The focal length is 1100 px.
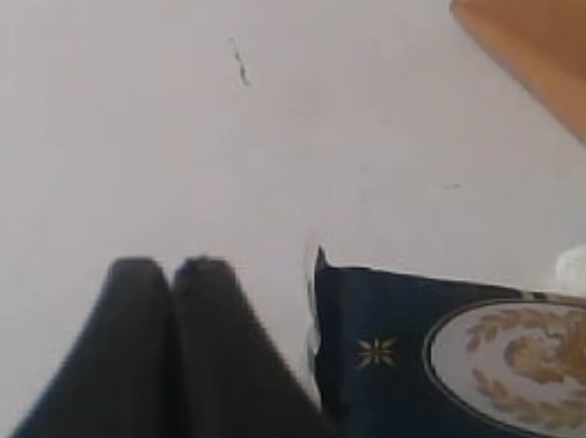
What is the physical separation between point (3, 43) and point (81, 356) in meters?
0.451

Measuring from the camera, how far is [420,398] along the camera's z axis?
1.045 ft

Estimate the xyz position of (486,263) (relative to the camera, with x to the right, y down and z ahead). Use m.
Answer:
(0.067, 0.015, 0.410)

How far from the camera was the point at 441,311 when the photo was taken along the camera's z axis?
1.135ft

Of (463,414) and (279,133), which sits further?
(279,133)

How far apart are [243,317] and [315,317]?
0.242m

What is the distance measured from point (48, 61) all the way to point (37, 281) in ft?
0.495

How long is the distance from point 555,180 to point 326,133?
0.297ft

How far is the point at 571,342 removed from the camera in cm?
33.9

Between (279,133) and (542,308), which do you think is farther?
(279,133)

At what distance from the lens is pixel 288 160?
45.3 centimetres

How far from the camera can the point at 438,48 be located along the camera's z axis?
527mm

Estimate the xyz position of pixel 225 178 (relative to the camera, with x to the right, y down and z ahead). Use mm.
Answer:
(-26, -16, 442)

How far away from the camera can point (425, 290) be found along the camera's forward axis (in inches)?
13.96

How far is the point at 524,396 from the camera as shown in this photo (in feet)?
1.055

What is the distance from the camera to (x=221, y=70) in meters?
0.505

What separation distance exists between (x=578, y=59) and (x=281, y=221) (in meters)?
0.138

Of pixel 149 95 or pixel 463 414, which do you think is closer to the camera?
pixel 463 414

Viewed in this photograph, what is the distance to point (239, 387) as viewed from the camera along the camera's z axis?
9.1 cm

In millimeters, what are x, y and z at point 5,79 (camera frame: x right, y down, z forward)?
(-130, -62, 491)

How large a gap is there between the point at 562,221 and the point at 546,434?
13.4 centimetres
